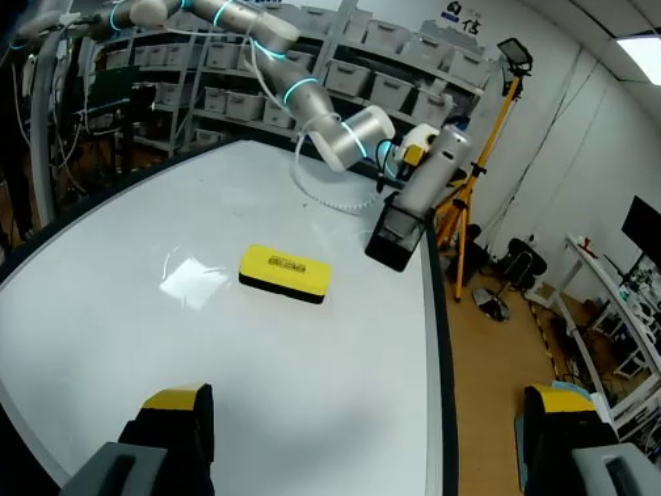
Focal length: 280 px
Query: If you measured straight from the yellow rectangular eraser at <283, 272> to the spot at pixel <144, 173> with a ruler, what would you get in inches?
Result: ~16.9 in
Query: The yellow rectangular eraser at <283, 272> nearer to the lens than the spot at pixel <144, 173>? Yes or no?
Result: yes
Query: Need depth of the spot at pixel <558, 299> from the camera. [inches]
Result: ~77.5 in
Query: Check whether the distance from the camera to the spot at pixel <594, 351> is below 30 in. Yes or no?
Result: no
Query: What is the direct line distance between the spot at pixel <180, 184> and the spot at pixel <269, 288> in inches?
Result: ~12.9 in
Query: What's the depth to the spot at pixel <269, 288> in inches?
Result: ~13.0 in
